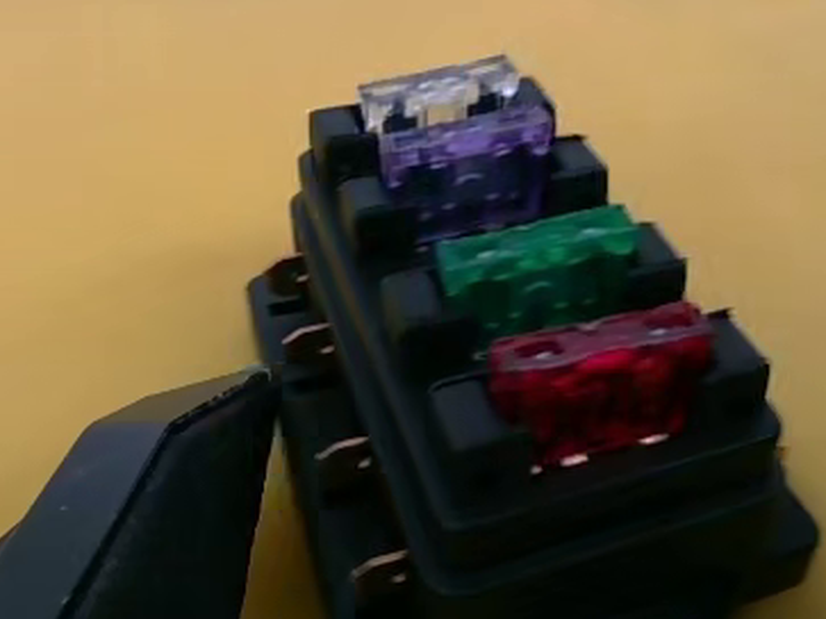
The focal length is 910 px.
How broad is the red fuse at 597,378?
-> 1.3 centimeters
What's the distance to the red fuse at 597,378 from the camera position?
a. 55.9 centimeters
b. 29.8 centimeters
c. 15.9 centimeters
d. 8.4 centimeters
-> d
Does the fuse box or the purple fuse at 467,160 sit farther from the camera?
a. the fuse box
b. the purple fuse
-> b
Estimate depth: the green fuse at 538,267.
a. 14.0 centimeters
b. 6.0 centimeters
c. 9.1 centimeters
-> c
